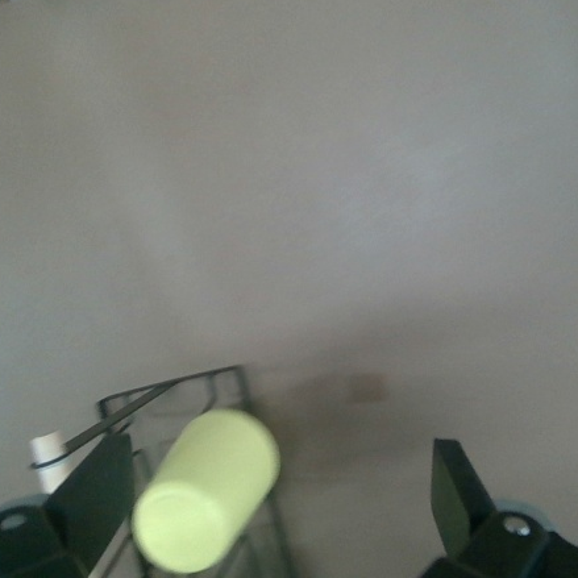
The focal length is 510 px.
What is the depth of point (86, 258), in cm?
45.1
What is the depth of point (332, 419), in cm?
43.0
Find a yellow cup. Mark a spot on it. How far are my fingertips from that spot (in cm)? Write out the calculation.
Where the fingertips would meet: pixel (287, 449), depth ≈ 16.4 cm
Yellow cup: pixel (206, 489), depth ≈ 26.8 cm
Forward = object depth − fingertip depth = 26.8 − 16.4 = 10.4 cm
Right of the fingertips ≈ -5.0 cm
Down from the fingertips ≈ 5.9 cm
Total distance = √(forward² + right² + down²) = √(10.4² + (-5.0)² + 5.9²) = 13.0 cm
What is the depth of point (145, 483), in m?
0.450
